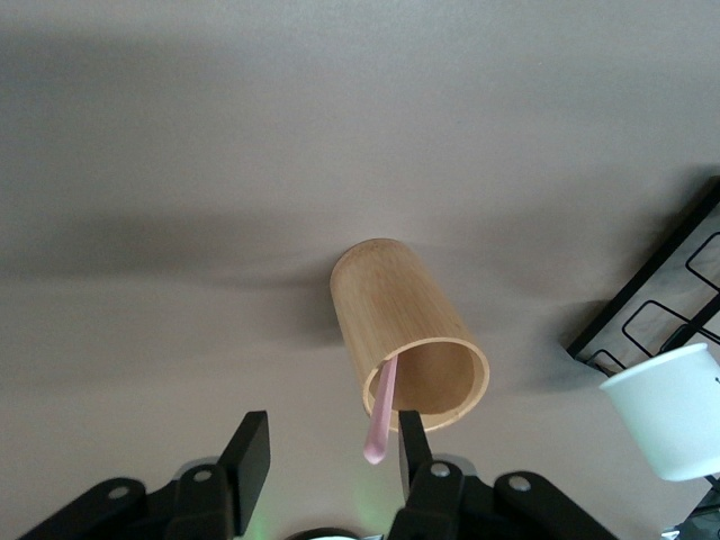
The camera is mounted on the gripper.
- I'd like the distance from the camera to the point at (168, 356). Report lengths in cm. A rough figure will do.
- The camera is 36 cm from the point at (168, 356).
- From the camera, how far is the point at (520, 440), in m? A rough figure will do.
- Somewhere near 0.53 m.
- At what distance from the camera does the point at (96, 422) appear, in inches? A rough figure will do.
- Looks like 15 in.
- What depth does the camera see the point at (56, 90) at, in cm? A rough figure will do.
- The camera is 25 cm from the point at (56, 90).
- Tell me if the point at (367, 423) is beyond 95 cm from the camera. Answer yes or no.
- No
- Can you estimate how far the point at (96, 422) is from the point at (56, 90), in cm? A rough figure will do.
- The distance is about 28 cm.
